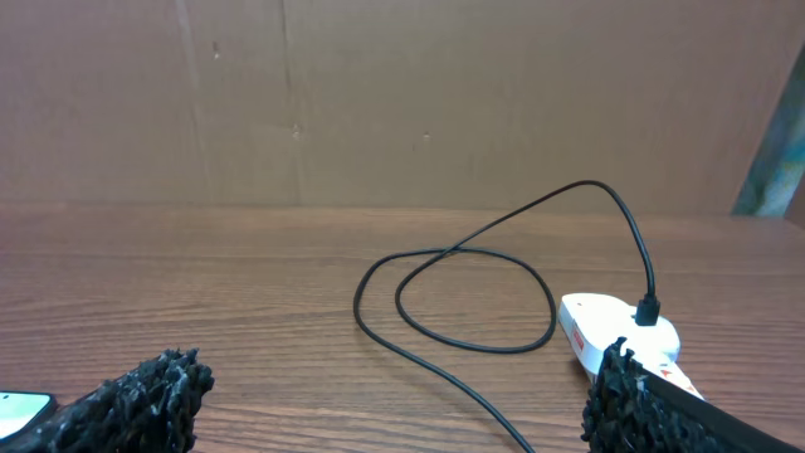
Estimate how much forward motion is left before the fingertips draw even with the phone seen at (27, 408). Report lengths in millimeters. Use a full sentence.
Depth-wise, along the approach, the phone seen at (27, 408) lies in front of the fingers by 137 mm.

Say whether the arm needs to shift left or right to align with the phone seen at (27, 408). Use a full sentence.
To center on the phone seen at (27, 408), the arm must translate left.

